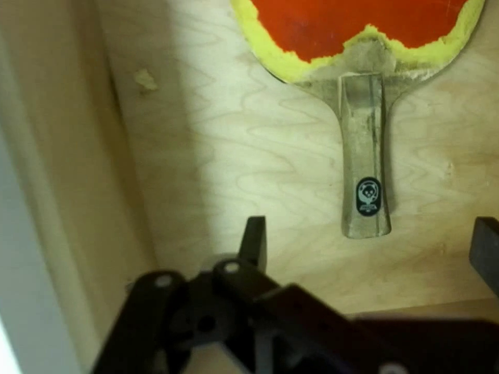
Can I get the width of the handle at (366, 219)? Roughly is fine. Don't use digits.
one inch
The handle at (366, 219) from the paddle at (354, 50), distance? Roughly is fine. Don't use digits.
four inches
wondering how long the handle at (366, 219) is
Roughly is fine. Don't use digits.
four inches
